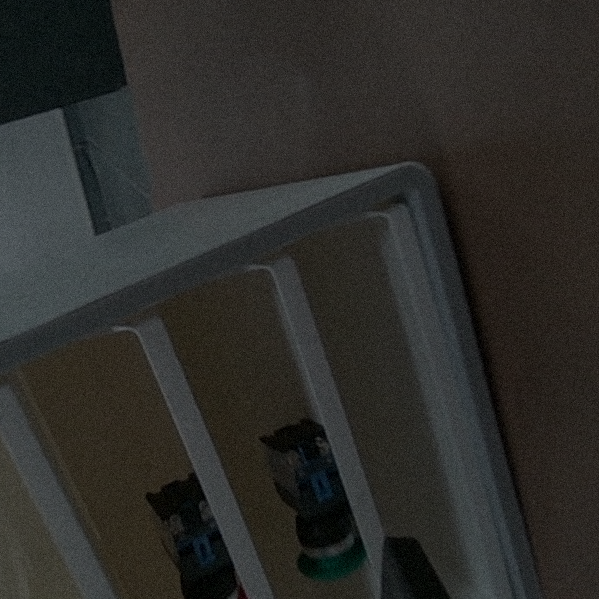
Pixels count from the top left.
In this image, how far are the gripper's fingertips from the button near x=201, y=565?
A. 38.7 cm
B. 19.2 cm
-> B.
